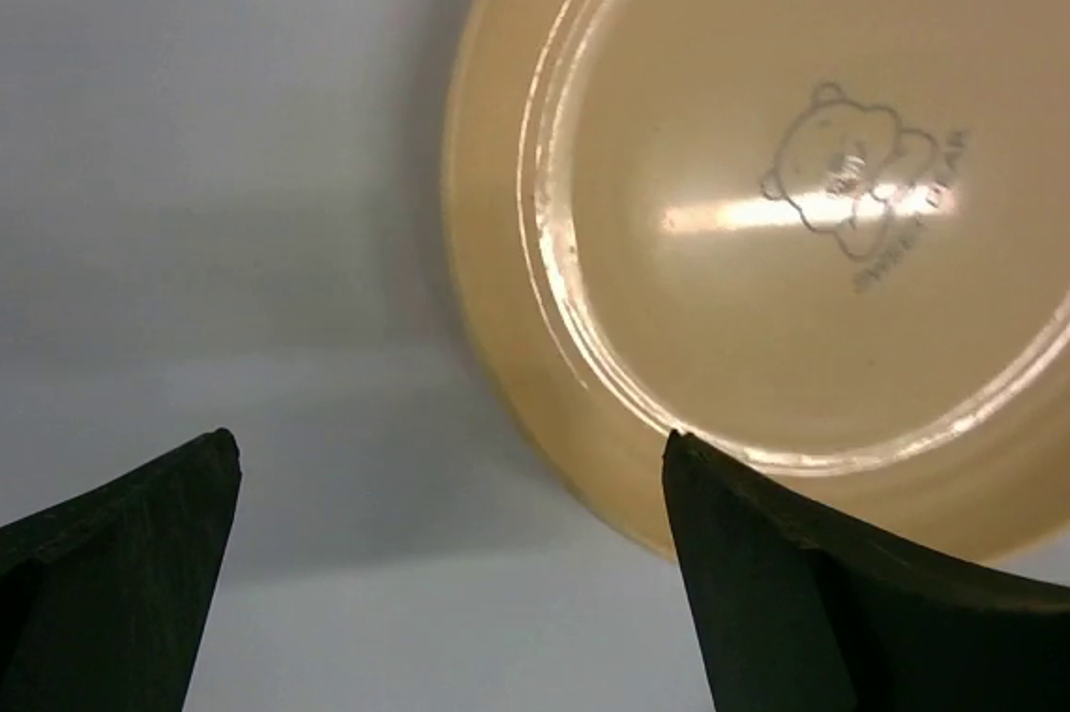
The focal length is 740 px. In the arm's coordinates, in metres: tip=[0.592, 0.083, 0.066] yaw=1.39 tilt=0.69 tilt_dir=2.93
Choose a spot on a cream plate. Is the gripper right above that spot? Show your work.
Cream plate: pixel (759, 143)
Spot straight below the gripper: (450, 407)
Error right in the picture ~ 0.073 m
Error up in the picture ~ 0.063 m
Picture right, in the arm's axes = (cos(yaw), sin(yaw)) = (cos(1.39), sin(1.39)) = (0.180, 0.984)
Picture up, in the arm's axes = (-sin(yaw), cos(yaw)) = (-0.984, 0.180)
Move = error right * picture right + error up * picture up = 0.073 * (0.180, 0.984) + 0.063 * (-0.984, 0.180) = (-0.049, 0.083) m
Target = tip + move = (0.592, 0.083) + (-0.049, 0.083) = (0.543, 0.166) m
Distance to move = sqrt((-0.049)**2 + 0.083**2) = 0.096 m
Lined up (within 0.02 m)? 0.096 >= 0.02, so no
